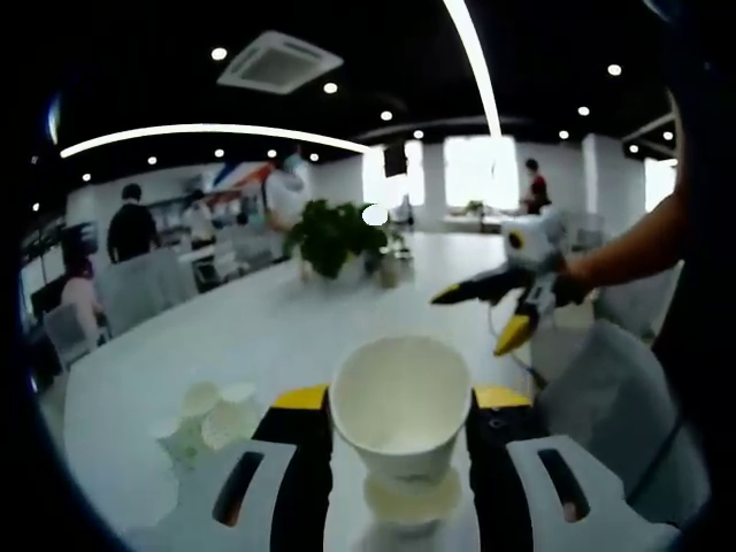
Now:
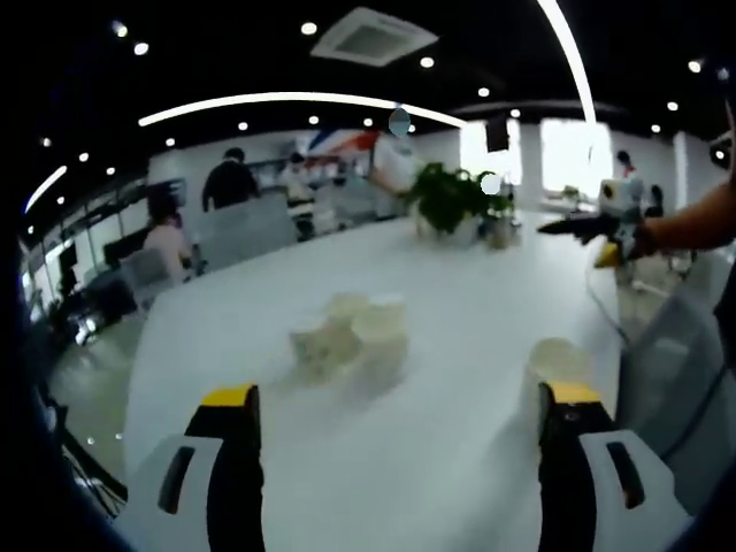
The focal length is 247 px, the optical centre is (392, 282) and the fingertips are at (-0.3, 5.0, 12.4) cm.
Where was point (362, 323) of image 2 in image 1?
[212, 425]
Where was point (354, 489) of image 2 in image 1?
out of view
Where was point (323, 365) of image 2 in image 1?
[193, 463]
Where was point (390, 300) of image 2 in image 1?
[238, 394]
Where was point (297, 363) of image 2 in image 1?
[172, 461]
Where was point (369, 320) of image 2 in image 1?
[219, 419]
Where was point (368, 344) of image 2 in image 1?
[217, 450]
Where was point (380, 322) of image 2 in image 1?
[227, 422]
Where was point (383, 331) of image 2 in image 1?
[229, 433]
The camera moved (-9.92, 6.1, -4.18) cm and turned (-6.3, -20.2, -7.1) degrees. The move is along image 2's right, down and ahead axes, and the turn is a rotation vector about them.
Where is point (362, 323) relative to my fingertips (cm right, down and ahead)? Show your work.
In image 1: (212, 425)
Lens distortion: too large to triangulate
Depth ≈ 29.2 cm
Right of the camera = (x - centre x) * depth / focal length = (362 - 392) * 29.2 / 247 = -3.5 cm
Down from the camera = (y - centre y) * depth / focal length = (323 - 282) * 29.2 / 247 = 4.8 cm
Offset = (right, down, depth) - fingertips = (-3.5, 4.8, 29.2) - (-0.3, 5.0, 12.4) = (-3.2, -0.2, 16.8) cm
Between the fingers? no
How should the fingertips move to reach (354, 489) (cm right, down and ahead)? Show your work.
In image 1: out of view, so can't triangulate
Depth ≈ 16.7 cm
Right of the camera ≈ -3.5 cm
Down from the camera ≈ 19.3 cm
Offset = (right, down, depth) - fingertips = (-3.5, 19.3, 16.7) - (-0.3, 5.0, 12.4) = (-3.2, 14.3, 4.3) cm
Between the fingers? no
